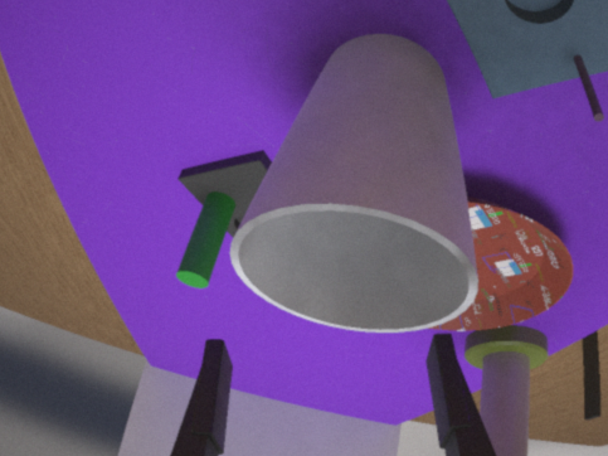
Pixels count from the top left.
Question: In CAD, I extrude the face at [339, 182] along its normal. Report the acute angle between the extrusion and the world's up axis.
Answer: 83 degrees

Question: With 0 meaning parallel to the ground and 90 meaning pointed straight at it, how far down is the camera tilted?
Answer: 33 degrees

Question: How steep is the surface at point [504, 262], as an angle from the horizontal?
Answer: 0 degrees

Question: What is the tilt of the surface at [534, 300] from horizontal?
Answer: 45 degrees

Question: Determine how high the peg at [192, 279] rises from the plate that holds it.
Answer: 6.3 cm

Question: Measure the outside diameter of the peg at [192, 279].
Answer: 2.2 cm

